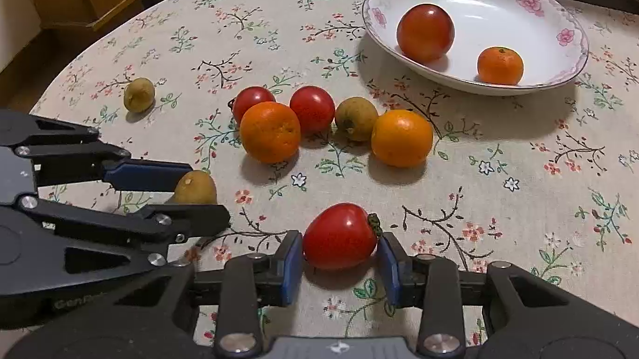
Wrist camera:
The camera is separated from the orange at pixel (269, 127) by 19.2 centimetres.
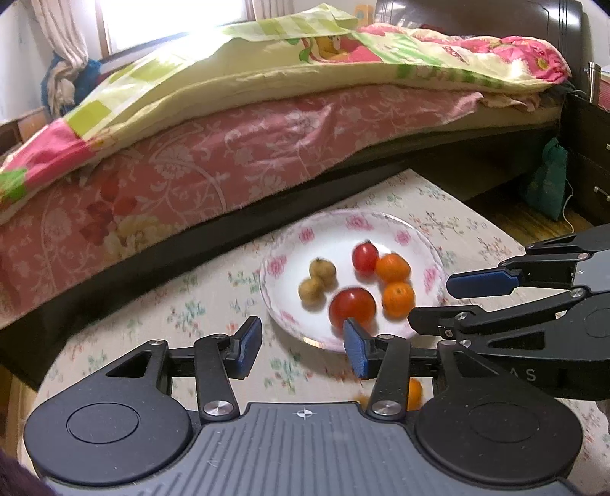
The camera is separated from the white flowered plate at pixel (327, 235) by 33.9 centimetres.
